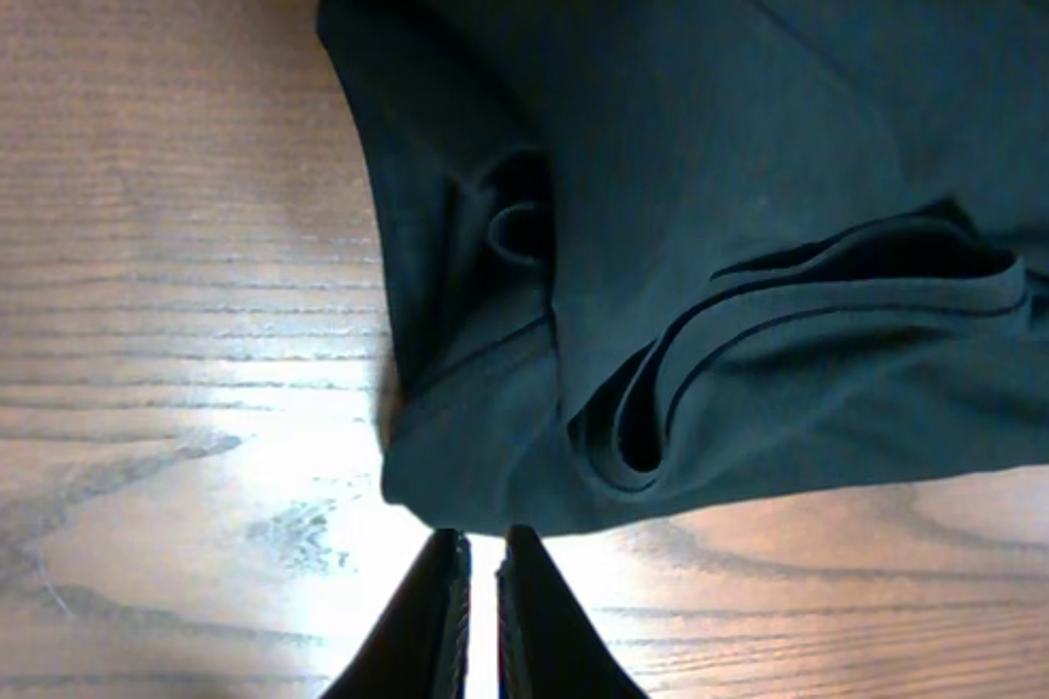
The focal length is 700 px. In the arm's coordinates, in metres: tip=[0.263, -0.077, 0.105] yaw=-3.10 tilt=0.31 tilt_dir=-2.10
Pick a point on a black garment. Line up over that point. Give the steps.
Black garment: at (760, 165)
Going straight down, the gripper lands at: (401, 359)
Gap right in the picture ~ 0.088 m
Gap up in the picture ~ 0.056 m
Picture right, in the arm's axes = (cos(yaw), sin(yaw)) = (cos(-3.10), sin(-3.10)) = (-0.999, -0.042)
Picture up, in the arm's axes = (-sin(yaw), cos(yaw)) = (0.042, -0.999)
Move = gap right * picture right + gap up * picture up = 0.088 * (-0.999, -0.042) + 0.056 * (0.042, -0.999) = (-0.086, -0.060) m
Target = tip + move = (0.263, -0.077) + (-0.086, -0.060) = (0.177, -0.137) m
Distance to move = sqrt((-0.086)**2 + (-0.060)**2) = 0.105 m
Already lined up (within 0.02 m)? 0.105 >= 0.02, so no
